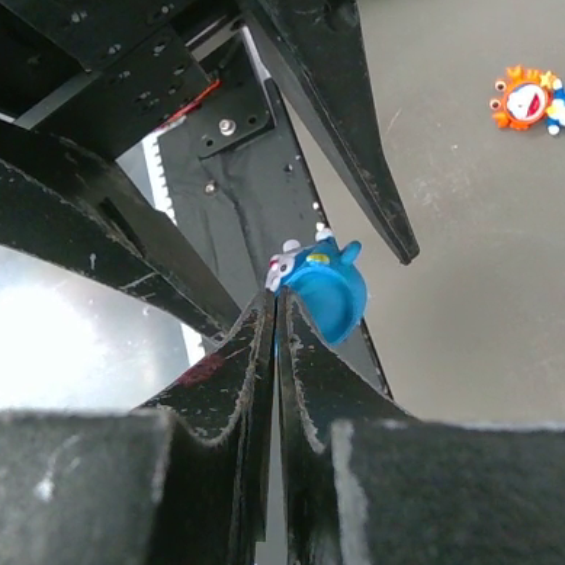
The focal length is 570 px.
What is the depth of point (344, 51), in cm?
12.3
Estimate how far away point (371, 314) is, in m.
0.378
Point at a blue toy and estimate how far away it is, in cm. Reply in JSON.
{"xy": [318, 272], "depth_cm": 15.0}
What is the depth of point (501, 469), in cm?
3.2
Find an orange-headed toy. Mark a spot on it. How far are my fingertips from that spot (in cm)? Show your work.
Where the fingertips would meet: at (277, 303), depth ≈ 14.9 cm
Orange-headed toy: at (532, 93), depth ≈ 35.5 cm
Ahead = object depth - fingertip depth = 35.5 - 14.9 = 20.6 cm
Right of the fingertips ≈ 15.5 cm
Down from the fingertips ≈ -10.3 cm
Total distance = sqrt(ahead^2 + right^2 + down^2) = sqrt(20.6^2 + 15.5^2 + (-10.3)^2) = 27.8 cm
